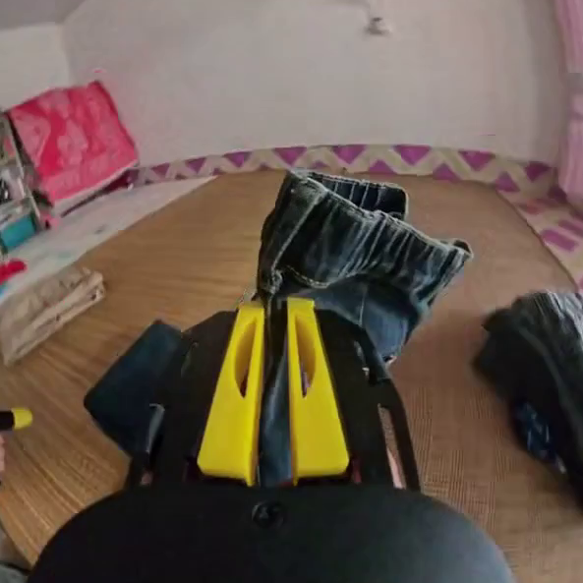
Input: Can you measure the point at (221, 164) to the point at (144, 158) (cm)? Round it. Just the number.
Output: 97
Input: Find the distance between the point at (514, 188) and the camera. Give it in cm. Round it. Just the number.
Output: 155
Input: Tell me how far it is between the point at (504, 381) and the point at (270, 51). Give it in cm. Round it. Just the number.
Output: 229
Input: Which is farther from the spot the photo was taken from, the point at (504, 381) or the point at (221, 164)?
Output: point at (221, 164)
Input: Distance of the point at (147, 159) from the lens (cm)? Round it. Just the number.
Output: 248
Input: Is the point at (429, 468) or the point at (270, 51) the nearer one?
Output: point at (429, 468)
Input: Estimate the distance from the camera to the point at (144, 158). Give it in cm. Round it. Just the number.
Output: 249
